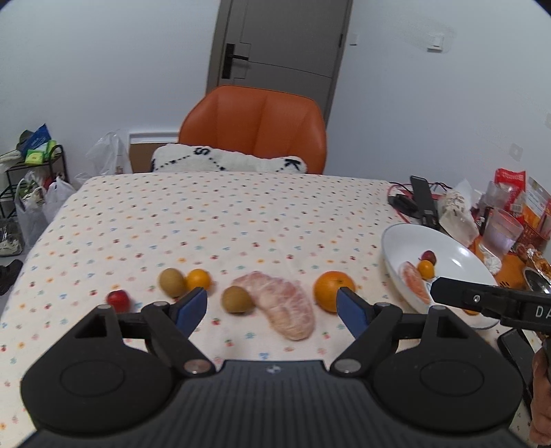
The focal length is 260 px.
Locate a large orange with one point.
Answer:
(332, 290)

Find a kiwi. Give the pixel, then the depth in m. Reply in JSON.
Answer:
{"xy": [171, 282], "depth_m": 0.219}

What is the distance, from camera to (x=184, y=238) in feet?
0.999

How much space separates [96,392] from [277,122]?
2.729 feet

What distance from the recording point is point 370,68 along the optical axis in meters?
1.226

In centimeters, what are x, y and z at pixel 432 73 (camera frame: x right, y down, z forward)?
(72.7, -71.9, 84.2)

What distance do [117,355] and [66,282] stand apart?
0.230 m

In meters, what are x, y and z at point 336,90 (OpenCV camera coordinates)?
(0.443, -0.986, 1.577)

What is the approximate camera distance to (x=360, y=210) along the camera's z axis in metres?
0.443

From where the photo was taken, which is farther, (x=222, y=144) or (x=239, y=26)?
(x=239, y=26)

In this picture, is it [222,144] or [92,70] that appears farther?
[92,70]

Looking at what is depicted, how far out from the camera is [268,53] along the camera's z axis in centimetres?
134.6

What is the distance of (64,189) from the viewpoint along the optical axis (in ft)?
3.277

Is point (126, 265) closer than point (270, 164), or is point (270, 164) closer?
point (126, 265)

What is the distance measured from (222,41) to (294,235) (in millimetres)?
1488

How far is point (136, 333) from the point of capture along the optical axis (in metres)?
0.085

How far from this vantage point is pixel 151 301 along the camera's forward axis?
216 mm

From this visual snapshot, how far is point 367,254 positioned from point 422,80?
1.097m

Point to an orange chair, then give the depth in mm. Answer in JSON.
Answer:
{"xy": [255, 128], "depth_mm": 799}

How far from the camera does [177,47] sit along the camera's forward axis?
46.13 inches

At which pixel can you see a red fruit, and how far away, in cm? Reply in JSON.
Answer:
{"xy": [118, 300], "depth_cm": 18.6}
